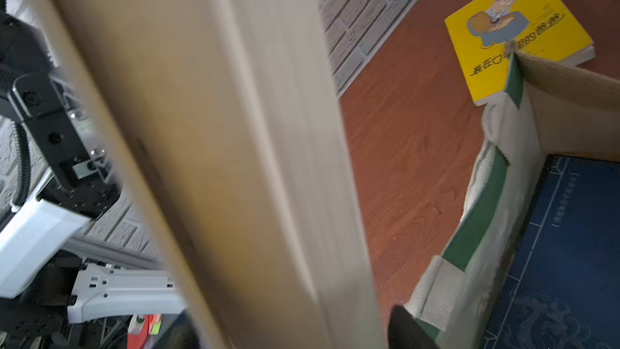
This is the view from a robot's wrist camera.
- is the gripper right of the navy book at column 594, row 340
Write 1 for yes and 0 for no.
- 0
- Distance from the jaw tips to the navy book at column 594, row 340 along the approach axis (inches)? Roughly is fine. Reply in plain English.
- Roughly 3 inches ahead of the tips.
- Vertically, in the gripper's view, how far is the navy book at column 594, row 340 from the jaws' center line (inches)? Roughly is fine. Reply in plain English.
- That's 4 inches down, gripper frame.
